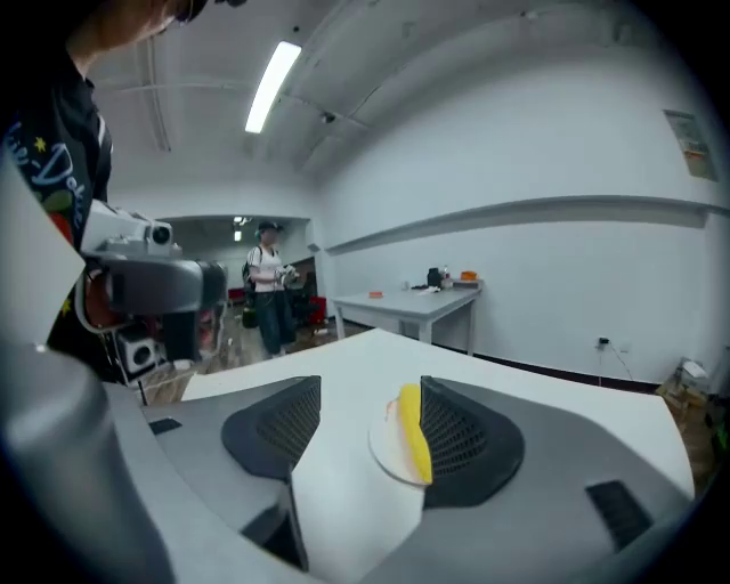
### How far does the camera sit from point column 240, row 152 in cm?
Maybe 213 cm.

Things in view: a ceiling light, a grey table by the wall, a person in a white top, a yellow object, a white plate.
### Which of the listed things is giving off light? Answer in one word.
Light

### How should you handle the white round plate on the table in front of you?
Grip it gently by the rim and keep it level so nothing slides off.

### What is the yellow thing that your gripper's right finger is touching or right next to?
A long yellow object

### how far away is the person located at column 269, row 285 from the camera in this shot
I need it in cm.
About 154 cm from the camera.

